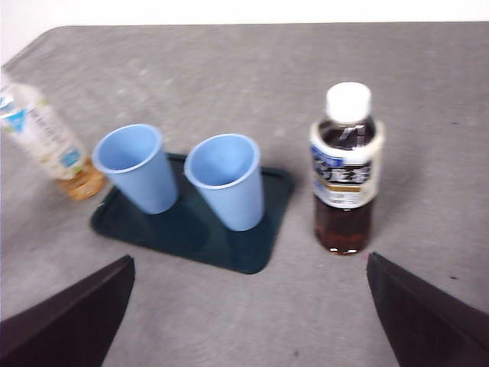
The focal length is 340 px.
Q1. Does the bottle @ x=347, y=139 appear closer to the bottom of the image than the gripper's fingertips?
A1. No.

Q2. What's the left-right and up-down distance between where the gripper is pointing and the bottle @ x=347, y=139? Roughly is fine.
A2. 8 centimeters right; 1 centimeter up.

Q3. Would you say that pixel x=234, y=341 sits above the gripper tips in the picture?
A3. No.

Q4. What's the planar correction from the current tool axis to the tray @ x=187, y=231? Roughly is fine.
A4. You'd move 8 centimeters left and 15 centimeters down.

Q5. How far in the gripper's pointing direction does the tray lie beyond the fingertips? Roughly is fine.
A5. Approx. 29 centimeters.

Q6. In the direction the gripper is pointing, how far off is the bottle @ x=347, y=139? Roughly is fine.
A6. Approx. 16 centimeters.

